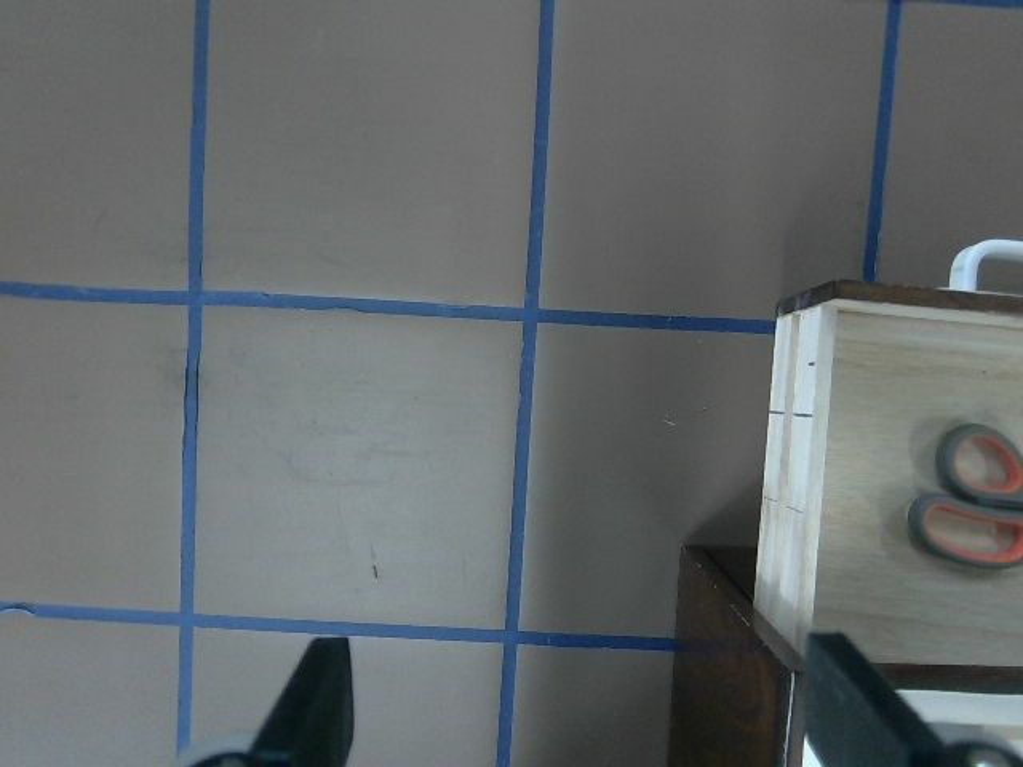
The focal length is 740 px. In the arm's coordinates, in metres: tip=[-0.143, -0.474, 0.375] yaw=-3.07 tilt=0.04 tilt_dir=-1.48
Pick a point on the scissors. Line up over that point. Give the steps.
Scissors: pixel (971, 526)
Spot straight below the gripper: (533, 429)
Gap right in the picture ≈ 0.246 m
Gap up in the picture ≈ -0.042 m
Picture right, in the arm's axes = (cos(yaw), sin(yaw)) = (cos(-3.07), sin(-3.07)) = (-0.997, -0.072)
Picture up, in the arm's axes = (-sin(yaw), cos(yaw)) = (0.072, -0.997)
Move = gap right × picture right + gap up × picture up = 0.246 × (-0.997, -0.072) + (-0.042) × (0.072, -0.997) = (-0.248, 0.024) m
Goal = tip + move = (-0.143, -0.474) + (-0.248, 0.024) = (-0.391, -0.450) m
Length of the move = √((-0.248)² + 0.024²) = 0.249 m
Lined up to begin with (within 0.02 m)? 0.249 ≥ 0.02, so no
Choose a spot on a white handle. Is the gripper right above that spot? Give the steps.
White handle: pixel (993, 248)
Spot straight below the gripper: (533, 429)
Gap right in the picture ≈ 0.239 m
Gap up in the picture ≈ 0.112 m
Picture right, in the arm's axes = (cos(yaw), sin(yaw)) = (cos(-3.07), sin(-3.07)) = (-0.997, -0.072)
Picture up, in the arm's axes = (-sin(yaw), cos(yaw)) = (0.072, -0.997)
Move = gap right × picture right + gap up × picture up = 0.239 × (-0.997, -0.072) + 0.112 × (0.072, -0.997) = (-0.230, -0.129) m
Goal = tip + move = (-0.143, -0.474) + (-0.230, -0.129) = (-0.373, -0.603) m
Length of the move = √((-0.230)² + (-0.129)²) = 0.264 m
Lined up (within 0.02 m)? 0.264 ≥ 0.02, so no
